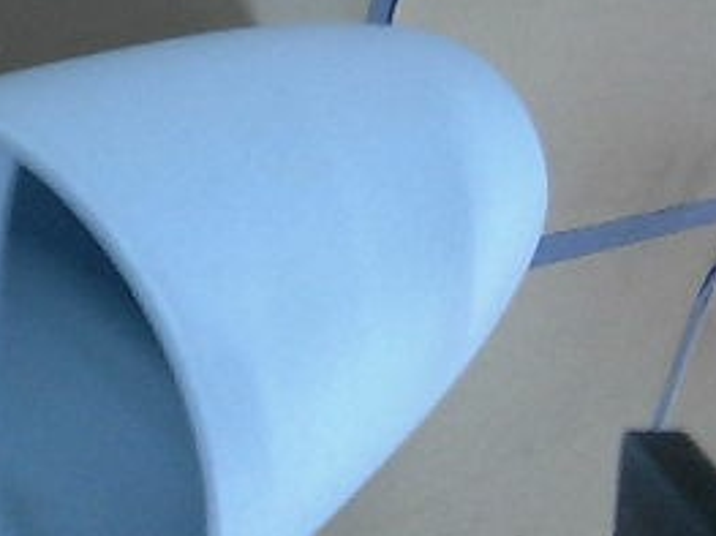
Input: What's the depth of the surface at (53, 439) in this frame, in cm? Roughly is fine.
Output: Depth: 20 cm.
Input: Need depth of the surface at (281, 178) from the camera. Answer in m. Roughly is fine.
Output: About 0.16 m from the camera.
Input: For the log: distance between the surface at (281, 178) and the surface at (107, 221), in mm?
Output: Just about 29 mm.
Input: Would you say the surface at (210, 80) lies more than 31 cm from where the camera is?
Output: No
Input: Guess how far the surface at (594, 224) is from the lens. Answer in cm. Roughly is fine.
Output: Maybe 39 cm.
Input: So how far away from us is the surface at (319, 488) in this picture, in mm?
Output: That's 160 mm.
